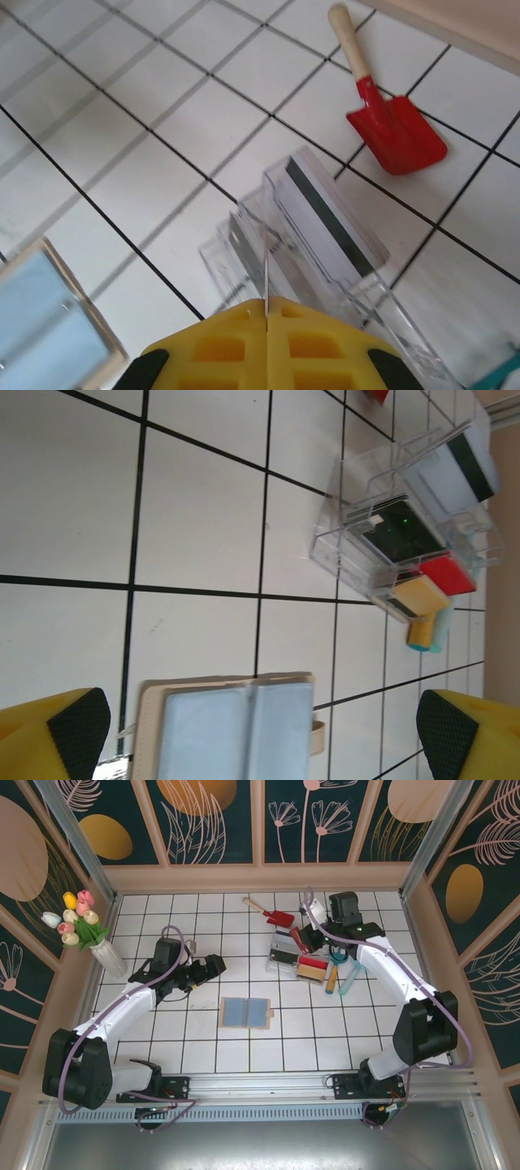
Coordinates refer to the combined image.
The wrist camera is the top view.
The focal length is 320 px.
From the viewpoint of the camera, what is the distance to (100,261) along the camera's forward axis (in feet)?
1.026

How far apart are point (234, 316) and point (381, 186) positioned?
0.866 ft

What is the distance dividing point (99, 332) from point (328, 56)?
1.229 ft

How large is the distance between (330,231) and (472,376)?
0.174 m

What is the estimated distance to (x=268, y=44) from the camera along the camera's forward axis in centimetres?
39.4

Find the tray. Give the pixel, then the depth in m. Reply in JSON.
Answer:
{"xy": [221, 264], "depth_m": 0.297}

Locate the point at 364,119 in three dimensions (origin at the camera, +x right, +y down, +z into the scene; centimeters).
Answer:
(10.9, -8.2, 33.2)

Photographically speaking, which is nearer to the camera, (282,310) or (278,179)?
(282,310)

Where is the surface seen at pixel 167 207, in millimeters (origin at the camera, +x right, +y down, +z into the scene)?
(-94, 9, 327)

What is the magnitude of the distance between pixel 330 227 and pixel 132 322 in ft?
0.677

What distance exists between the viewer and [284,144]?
338 mm

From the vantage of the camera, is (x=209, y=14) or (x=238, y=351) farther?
(x=209, y=14)

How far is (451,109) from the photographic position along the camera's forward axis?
0.331 meters

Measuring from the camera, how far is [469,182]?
301mm

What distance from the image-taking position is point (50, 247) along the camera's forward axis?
1.059 ft

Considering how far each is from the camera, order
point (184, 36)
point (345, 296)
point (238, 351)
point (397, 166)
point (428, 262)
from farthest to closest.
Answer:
point (184, 36)
point (397, 166)
point (428, 262)
point (345, 296)
point (238, 351)

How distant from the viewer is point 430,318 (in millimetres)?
261

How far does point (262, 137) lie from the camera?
1.131ft
